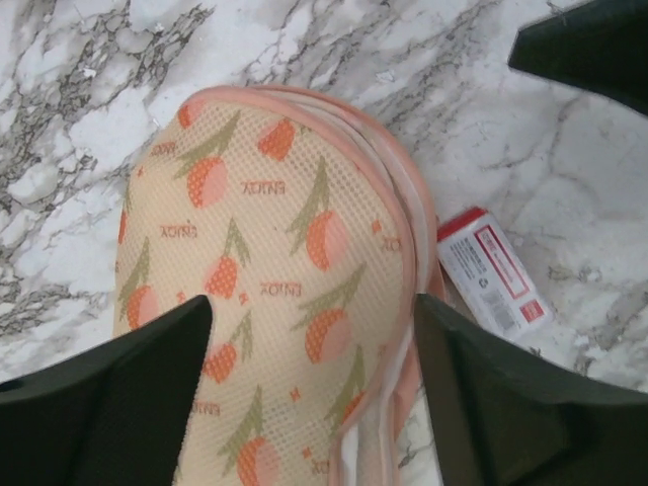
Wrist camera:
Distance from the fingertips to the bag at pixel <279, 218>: 3.2 in.
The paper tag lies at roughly 9.4 in from the camera.
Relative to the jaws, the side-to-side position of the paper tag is 3.4 in to the right.
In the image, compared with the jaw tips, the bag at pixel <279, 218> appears higher.
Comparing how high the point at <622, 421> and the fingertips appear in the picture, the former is lower.
